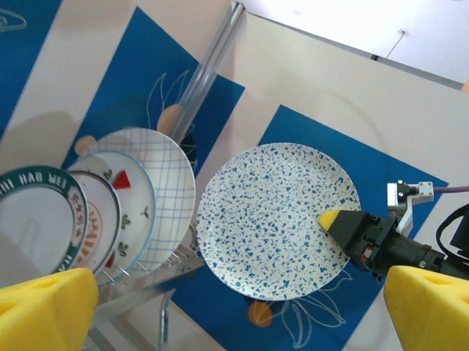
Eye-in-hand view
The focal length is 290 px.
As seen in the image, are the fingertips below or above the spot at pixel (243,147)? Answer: below
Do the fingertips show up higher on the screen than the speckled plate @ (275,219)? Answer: no
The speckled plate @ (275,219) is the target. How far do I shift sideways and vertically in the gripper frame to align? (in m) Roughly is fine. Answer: right 0.06 meters and down 0.18 meters
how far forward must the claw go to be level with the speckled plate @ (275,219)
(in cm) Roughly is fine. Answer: 30 centimeters
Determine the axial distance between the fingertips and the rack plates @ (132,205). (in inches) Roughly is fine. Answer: 12 inches
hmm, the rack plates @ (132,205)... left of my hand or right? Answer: left
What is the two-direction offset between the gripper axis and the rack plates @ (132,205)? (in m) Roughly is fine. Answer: left 0.16 meters and down 0.15 meters
